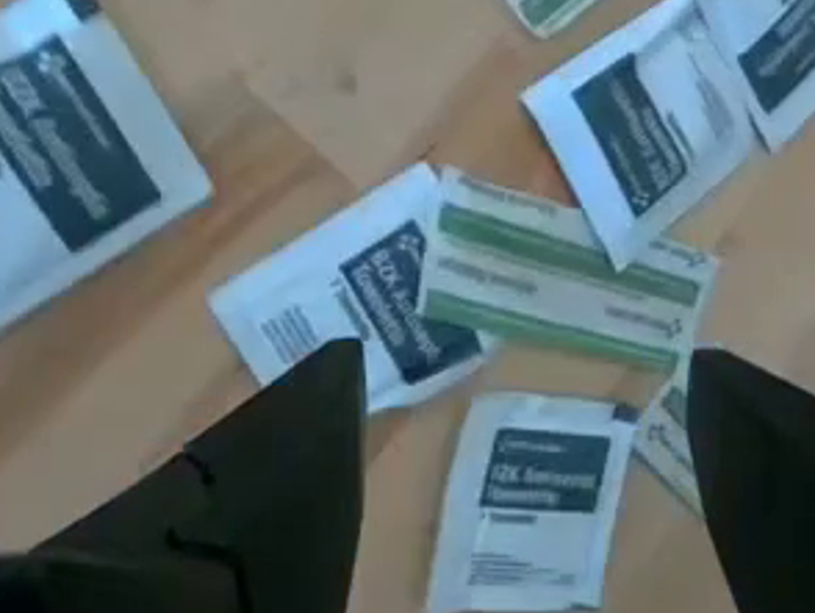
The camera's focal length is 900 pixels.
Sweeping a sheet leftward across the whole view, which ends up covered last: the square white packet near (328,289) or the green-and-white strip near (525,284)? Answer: the square white packet
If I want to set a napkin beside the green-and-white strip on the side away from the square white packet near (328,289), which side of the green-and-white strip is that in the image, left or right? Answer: right
